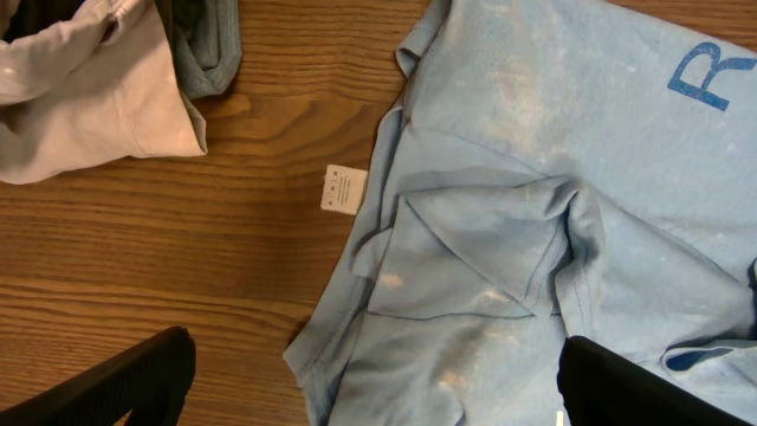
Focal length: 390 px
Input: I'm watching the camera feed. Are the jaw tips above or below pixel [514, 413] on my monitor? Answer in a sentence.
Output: The jaw tips appear above pixel [514, 413] in the photo.
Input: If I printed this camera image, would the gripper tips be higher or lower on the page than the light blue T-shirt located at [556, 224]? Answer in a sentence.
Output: In the camera image, the gripper tips appear lower than the light blue T-shirt located at [556, 224].
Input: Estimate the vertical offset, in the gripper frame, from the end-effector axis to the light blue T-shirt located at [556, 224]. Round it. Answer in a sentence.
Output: The TCP, moving up or down in the tool frame to center on the light blue T-shirt located at [556, 224], needs to go 2 centimetres down.
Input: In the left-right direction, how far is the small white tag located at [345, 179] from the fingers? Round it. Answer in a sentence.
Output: Compared with the fingertips, the small white tag located at [345, 179] sits off to the side by 2 centimetres left.
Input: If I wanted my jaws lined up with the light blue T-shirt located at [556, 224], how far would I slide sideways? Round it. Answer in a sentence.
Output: The lateral shift required before the jaws line up with the light blue T-shirt is 9 centimetres right.
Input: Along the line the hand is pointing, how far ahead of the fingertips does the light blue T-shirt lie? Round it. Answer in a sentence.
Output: The approach depth from the fingertips to the light blue T-shirt is about 11 centimetres.
